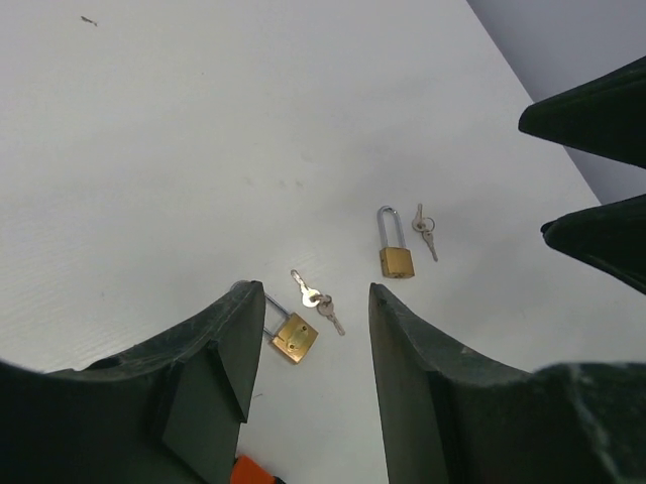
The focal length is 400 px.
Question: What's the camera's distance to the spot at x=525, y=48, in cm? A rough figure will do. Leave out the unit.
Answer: 65

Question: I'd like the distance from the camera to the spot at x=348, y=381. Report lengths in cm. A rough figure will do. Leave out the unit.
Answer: 31

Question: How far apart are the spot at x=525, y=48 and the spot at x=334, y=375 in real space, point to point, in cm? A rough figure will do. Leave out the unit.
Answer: 64

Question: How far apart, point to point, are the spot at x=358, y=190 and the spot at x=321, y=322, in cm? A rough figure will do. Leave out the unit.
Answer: 14

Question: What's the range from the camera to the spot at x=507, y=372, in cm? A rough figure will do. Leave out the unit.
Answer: 7

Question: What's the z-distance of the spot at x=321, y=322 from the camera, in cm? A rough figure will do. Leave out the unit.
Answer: 32

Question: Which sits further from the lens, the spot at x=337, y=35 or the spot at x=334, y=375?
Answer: spot at x=337, y=35

